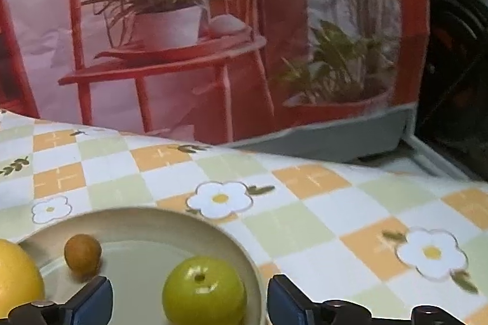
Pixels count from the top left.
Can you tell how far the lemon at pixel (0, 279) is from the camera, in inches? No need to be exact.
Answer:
9 in
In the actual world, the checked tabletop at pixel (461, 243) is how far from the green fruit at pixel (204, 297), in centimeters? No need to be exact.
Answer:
20 cm
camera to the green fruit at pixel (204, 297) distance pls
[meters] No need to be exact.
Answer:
0.22 m
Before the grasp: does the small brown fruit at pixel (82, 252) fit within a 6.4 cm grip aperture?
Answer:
yes
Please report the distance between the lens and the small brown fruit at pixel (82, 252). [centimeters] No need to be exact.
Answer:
28 cm
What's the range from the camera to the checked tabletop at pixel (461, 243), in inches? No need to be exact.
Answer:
10 in
